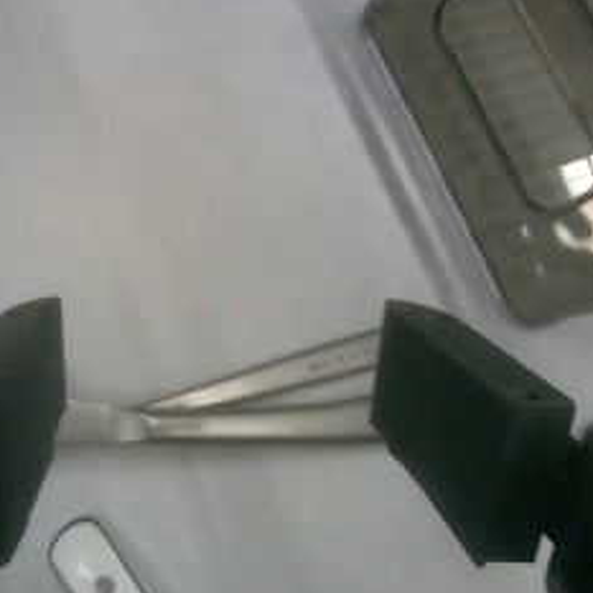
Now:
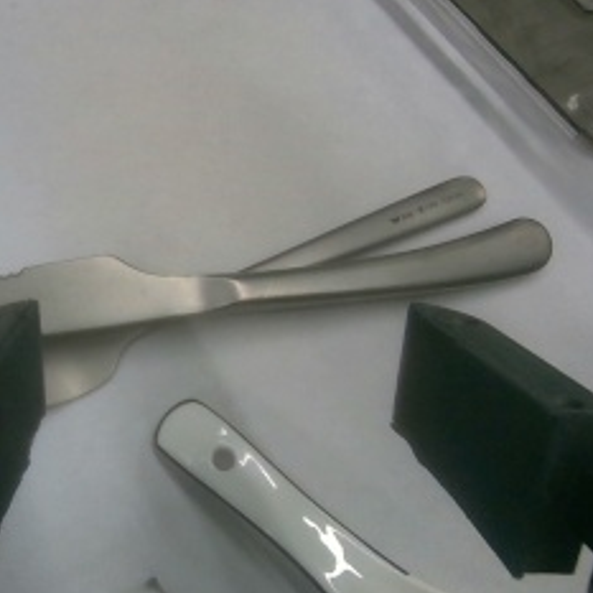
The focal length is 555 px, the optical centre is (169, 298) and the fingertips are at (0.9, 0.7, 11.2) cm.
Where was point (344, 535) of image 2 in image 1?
out of view
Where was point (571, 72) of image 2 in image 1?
[510, 244]
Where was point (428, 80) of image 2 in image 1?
[382, 215]
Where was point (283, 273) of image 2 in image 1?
[193, 413]
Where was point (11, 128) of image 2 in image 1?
out of view
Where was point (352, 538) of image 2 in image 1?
out of view
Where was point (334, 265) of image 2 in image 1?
[244, 409]
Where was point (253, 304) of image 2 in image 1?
[163, 441]
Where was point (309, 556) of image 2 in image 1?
out of view
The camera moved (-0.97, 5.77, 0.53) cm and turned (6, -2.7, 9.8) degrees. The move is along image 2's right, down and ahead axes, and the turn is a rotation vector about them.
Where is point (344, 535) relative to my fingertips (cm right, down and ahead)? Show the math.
Match in image 1: out of view, so can't triangulate
Depth by eye ≈ 13.6 cm
Right of the camera = (x - centre x) * depth / focal length = (344 - 169) * 13.6 / 555 = 4.3 cm
Down from the camera = (y - centre y) * depth / focal length = (535 - 298) * 13.6 / 555 = 5.8 cm
Offset = (right, down, depth) - fingertips = (4.3, 5.8, 13.6) - (0.9, 0.7, 11.2) = (3.4, 5.1, 2.4) cm
Between the fingers? no
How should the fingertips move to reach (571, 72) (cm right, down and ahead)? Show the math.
Match in image 1: (510, 244)
Lens distortion: small
Corrected for the turn = (510, 244) rotated by (-6, 2.7, -9.8) degrees = (534, 241)
Shift in y = 241 - 72 = 169 px
Pixels from centre = 241 - 298 = -57 px
Depth = (focal length * move down - pixels from centre * move ahead) / shift = (555 * 5.77 - (-57) * 0.53) / 169 = (3202.35 - (-30.21)) / 169 = 3232.56 / 169 = 19.1 cm
Right of the camera ≈ 14.0 cm
Down from the camera ≈ -7.9 cm
Offset = (right, down, depth) - fingertips = (14.0, -7.9, 19.1) - (0.9, 0.7, 11.2) = (13.1, -8.6, 7.9) cm
Between the fingers? no
